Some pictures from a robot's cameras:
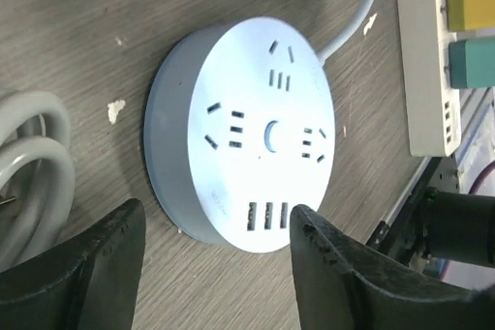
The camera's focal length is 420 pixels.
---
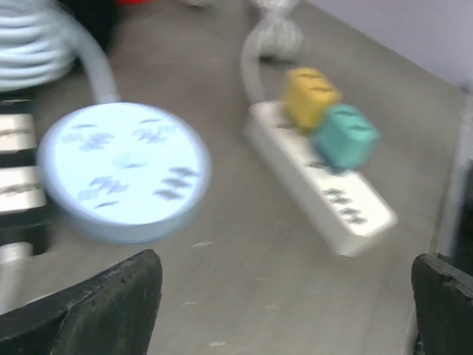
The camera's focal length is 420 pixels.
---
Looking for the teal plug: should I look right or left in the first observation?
right
